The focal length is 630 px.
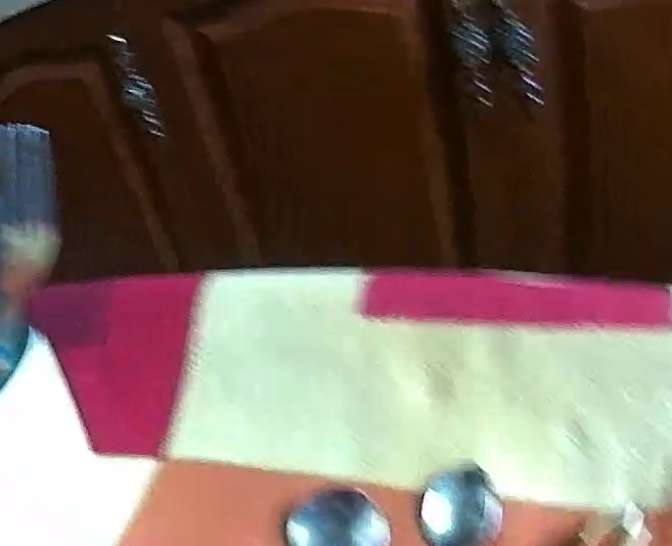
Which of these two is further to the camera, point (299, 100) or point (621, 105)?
point (299, 100)

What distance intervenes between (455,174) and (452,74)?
4.77 inches

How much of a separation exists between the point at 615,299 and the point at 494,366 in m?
0.071

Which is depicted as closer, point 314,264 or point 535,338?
point 535,338

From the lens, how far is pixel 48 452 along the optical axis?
0.241m

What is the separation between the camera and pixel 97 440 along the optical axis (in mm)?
343

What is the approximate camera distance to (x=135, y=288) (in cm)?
38.1

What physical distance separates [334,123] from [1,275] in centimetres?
55.0

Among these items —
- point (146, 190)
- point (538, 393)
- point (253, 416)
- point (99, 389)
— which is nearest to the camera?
point (538, 393)

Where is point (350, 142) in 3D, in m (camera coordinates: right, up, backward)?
(0.020, 0.154, -0.731)

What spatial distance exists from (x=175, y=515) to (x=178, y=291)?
0.446 feet

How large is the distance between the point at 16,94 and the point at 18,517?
74.0 cm

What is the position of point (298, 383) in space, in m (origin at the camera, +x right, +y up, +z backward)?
(-0.020, -0.058, -0.324)

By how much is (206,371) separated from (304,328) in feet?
0.200

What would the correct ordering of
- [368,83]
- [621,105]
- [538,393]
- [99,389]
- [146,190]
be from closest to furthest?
[538,393] → [99,389] → [621,105] → [368,83] → [146,190]

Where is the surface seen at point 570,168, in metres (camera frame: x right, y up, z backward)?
(0.260, 0.127, -0.666)

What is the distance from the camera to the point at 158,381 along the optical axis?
34.9cm

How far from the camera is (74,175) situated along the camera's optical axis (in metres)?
0.859

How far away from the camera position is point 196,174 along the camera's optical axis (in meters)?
0.812

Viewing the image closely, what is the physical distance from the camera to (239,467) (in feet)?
1.018

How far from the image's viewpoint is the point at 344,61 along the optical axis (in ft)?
2.211

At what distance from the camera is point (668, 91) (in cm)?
57.9

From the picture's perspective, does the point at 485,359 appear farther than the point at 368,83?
No
